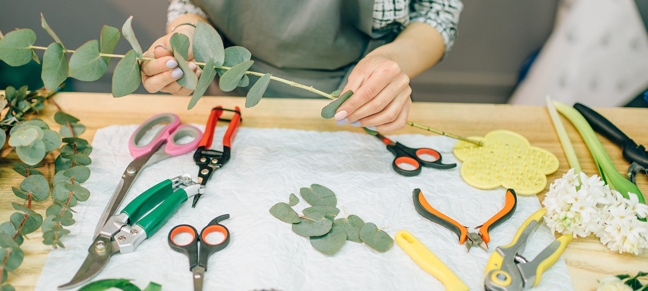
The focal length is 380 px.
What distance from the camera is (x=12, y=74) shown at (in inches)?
50.9

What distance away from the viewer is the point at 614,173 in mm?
711

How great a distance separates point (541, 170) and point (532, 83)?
964 mm

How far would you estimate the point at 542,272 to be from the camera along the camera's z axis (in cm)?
54

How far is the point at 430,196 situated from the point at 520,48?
109 cm

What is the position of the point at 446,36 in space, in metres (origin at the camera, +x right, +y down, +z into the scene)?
(0.29, -0.26, 0.92)

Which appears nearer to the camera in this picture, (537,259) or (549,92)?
(537,259)

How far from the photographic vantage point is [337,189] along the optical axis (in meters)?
0.68

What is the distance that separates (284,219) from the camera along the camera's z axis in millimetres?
597

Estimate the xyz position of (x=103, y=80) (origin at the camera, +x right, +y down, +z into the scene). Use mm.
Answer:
(-833, -246, 1415)

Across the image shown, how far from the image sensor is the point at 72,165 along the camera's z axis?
66 cm

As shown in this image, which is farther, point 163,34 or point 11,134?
point 163,34

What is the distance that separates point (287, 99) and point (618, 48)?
4.04 ft

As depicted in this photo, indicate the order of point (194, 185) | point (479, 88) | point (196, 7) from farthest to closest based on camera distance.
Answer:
point (479, 88) → point (196, 7) → point (194, 185)

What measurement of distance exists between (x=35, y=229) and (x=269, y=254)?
353mm

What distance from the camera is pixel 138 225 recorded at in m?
0.55

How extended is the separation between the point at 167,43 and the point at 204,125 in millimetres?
231

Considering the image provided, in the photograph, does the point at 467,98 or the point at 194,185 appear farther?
the point at 467,98

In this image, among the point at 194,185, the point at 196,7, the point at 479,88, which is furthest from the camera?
the point at 479,88

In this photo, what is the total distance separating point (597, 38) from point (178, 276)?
1.56 m

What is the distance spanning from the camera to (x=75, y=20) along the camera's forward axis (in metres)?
1.28

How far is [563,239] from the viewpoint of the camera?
23.1 inches

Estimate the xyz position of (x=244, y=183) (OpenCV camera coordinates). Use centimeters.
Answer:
(-14, 7, 68)
